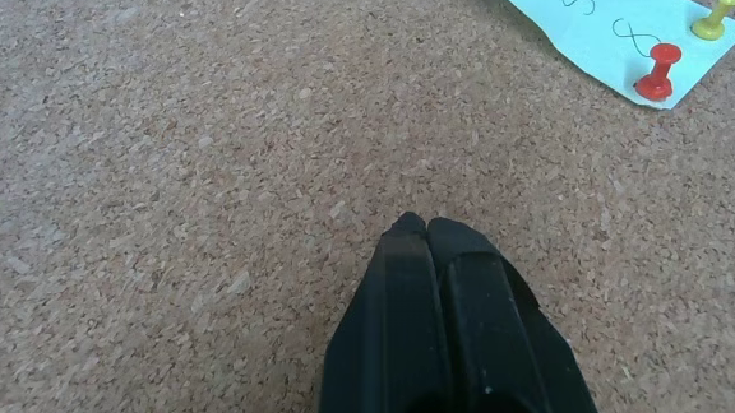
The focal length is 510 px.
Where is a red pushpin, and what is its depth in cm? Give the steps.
Location: (659, 74)
Endpoints: (648, 98), (674, 45)
Span in the image = sqrt((674 - 648)^2 + (98 - 45)^2) = 59 px
True span ≈ 1.4 cm
Distance = focal length * true span / span in the image = 510 * 1.4 / 59 = 12.1 cm
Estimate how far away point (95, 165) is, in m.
0.12
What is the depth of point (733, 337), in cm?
9.5
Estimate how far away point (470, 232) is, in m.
0.09
